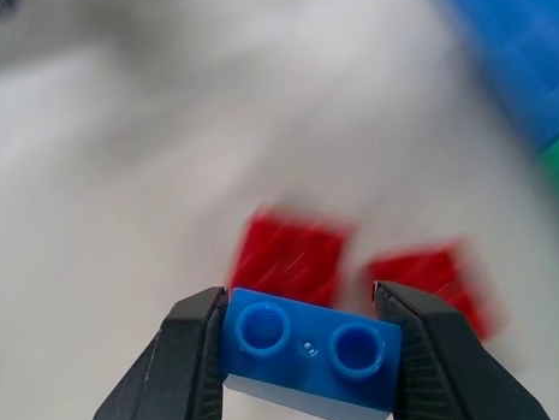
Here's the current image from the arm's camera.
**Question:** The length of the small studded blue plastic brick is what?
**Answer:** About 32 mm.

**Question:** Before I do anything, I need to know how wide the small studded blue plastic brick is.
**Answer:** About 15 mm.

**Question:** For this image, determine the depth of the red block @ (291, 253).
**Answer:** About 136 mm.

